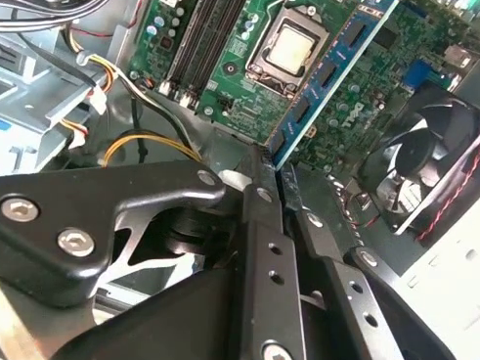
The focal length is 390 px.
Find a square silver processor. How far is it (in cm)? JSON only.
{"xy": [292, 41], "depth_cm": 32.3}
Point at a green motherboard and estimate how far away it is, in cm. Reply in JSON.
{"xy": [423, 26], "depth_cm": 32.2}
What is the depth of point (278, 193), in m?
0.136
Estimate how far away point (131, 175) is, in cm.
10.2
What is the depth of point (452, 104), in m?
0.262
